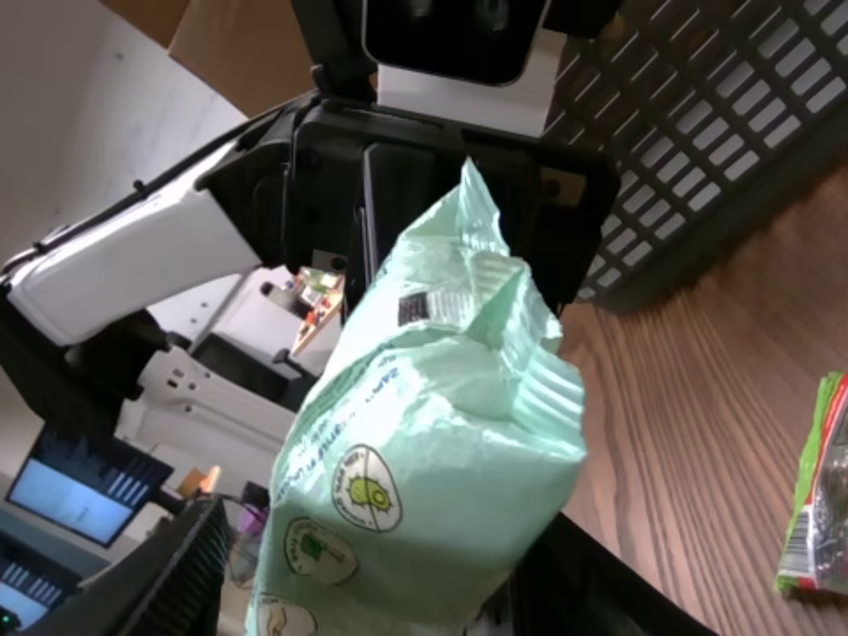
Query: How far ahead of the fingertips is the white barcode label, measured along the gripper's pointing direction? (Unit: meters)
Result: 0.151 m.
Query: How far is the green snack bag at (433, 456) laterally from where the fingertips are? (Unit: meters)
Result: 0.008 m right.
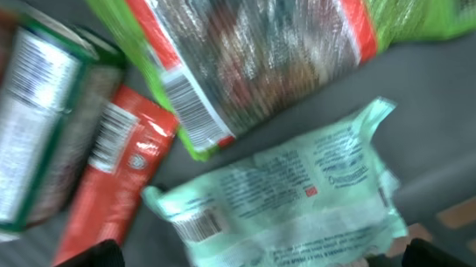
Query: How far ahead of the fingertips is the white barcode label at (119, 119), measured along the gripper's pointing direction? (Unit: meters)
Result: 0.064 m.
Query: How far is the white barcode label at (119, 119) laterally from where the fingertips are? (Unit: meters)
Result: 0.072 m left.
